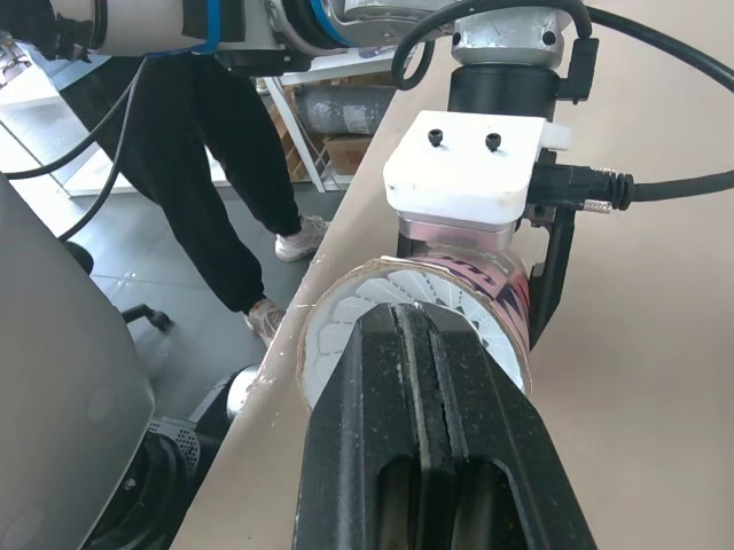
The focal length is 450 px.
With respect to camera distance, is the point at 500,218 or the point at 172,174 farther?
the point at 172,174

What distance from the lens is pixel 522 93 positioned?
0.174 metres

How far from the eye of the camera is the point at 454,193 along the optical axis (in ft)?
0.455

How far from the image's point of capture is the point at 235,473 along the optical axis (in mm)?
242

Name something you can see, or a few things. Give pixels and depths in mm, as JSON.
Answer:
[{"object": "shuttlecock", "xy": [352, 303], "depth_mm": 135}]

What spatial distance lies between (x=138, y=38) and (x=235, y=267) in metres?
0.889

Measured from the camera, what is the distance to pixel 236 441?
0.834 ft

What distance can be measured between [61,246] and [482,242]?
0.686 ft

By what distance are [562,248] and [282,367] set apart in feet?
0.592

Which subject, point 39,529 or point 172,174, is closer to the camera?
point 39,529

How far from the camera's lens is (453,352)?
0.069 metres

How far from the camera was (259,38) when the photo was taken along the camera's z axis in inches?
10.40

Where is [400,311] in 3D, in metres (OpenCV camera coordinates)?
(0.006, 0.006, 0.083)

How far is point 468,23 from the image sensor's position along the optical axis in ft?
0.577

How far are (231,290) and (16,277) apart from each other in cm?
95.5

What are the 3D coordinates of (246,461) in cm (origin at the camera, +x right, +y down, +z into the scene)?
(-6.7, 10.2, 24.5)

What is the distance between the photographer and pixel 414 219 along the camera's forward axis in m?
0.154

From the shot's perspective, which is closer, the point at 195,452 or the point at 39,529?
the point at 39,529
